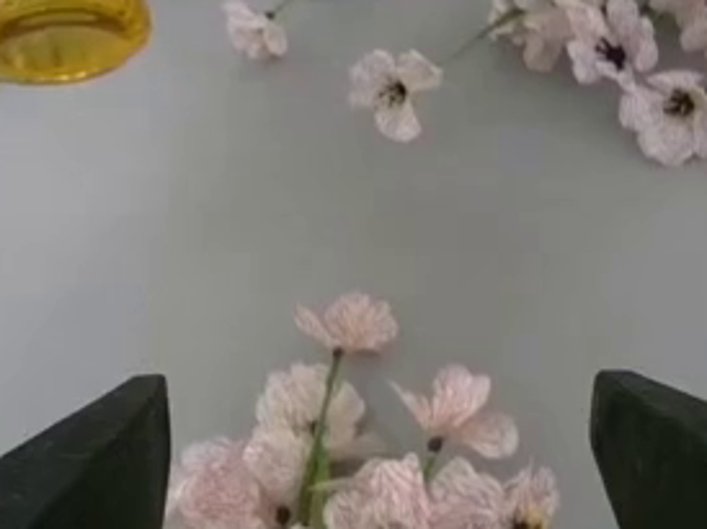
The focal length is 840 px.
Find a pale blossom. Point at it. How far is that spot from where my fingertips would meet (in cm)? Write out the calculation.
Where the fingertips would meet: at (375, 417), depth: about 11.0 cm
Pale blossom: at (390, 78), depth: about 28.3 cm
Forward = object depth - fingertip depth = 28.3 - 11.0 = 17.3 cm
Right of the fingertips: about 2.1 cm
Down from the fingertips: about -8.4 cm
Total distance = sqrt(forward^2 + right^2 + down^2) = sqrt(17.3^2 + 2.1^2 + (-8.4)^2) = 19.3 cm
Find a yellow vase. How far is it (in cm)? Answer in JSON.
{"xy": [47, 3], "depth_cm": 23.8}
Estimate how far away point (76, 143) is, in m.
0.390
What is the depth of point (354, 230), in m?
0.293
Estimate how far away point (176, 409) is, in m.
0.273
